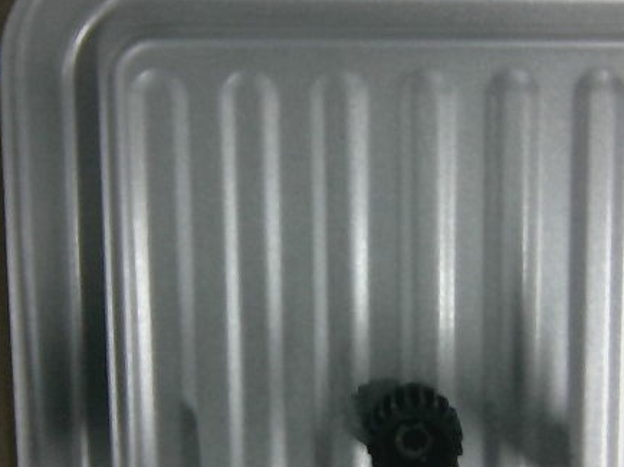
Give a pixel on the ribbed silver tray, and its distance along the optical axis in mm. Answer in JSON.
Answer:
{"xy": [48, 191], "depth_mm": 157}

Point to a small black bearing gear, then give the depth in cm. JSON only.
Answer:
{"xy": [410, 437], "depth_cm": 14.9}

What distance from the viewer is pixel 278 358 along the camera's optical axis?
0.523ft

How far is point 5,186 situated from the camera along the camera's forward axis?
15.8 centimetres

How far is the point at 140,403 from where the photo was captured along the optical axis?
0.162 metres

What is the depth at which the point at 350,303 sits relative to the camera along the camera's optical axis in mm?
158

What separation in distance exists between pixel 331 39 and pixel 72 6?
0.057 meters

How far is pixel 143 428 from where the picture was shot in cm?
16.2

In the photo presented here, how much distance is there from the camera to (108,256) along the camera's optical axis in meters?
0.160

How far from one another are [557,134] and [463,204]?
0.027 m

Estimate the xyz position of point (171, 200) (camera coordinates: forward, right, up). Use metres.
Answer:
(0.159, -0.032, 0.008)

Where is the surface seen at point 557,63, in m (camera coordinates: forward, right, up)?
(0.152, 0.057, 0.040)

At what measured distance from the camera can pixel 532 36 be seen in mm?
152

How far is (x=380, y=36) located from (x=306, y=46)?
17mm

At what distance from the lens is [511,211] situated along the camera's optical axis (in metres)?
0.155

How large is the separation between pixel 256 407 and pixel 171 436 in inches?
0.83
